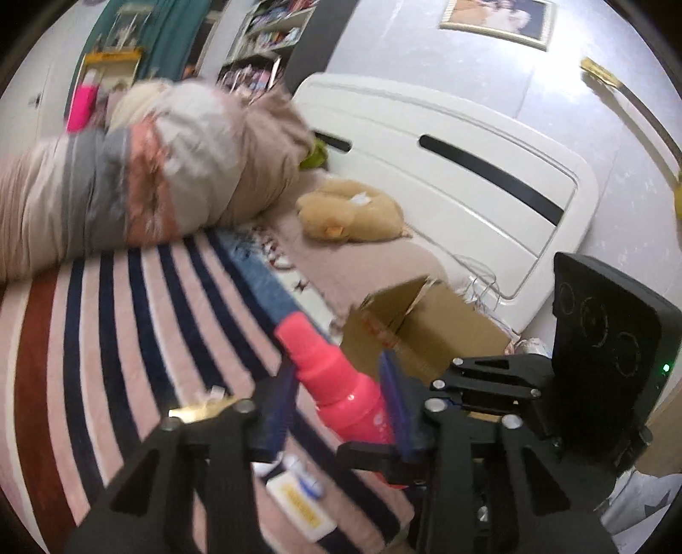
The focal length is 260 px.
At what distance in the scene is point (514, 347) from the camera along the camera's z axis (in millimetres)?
650

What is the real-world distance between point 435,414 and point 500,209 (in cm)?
76.1

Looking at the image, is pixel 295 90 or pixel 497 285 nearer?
pixel 497 285

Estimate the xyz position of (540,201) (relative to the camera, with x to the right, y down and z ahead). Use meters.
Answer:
(0.565, -0.244, 0.548)

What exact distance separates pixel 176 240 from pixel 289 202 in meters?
0.325

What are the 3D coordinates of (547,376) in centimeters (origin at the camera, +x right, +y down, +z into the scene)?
(13.3, 5.6, 12.1)

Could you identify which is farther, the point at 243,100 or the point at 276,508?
the point at 243,100

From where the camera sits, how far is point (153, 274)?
1.343 ft

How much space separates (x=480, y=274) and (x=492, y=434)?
73.9cm

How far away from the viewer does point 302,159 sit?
2.225 feet

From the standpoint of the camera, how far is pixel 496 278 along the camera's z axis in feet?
2.189

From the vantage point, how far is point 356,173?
962 mm

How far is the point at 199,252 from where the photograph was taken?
51.9 cm

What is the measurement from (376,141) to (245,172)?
23.36 inches

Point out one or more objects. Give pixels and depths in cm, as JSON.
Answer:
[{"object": "gold bar-shaped box", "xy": [200, 411], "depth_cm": 23.8}, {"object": "yellow label", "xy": [299, 503], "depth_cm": 19.8}, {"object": "striped blanket", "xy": [128, 341], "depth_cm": 28.0}, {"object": "open cardboard box", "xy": [422, 328], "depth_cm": 36.8}]

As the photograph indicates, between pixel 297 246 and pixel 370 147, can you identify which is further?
pixel 370 147

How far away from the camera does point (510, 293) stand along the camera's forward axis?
643 mm

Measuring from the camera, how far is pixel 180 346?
320 millimetres
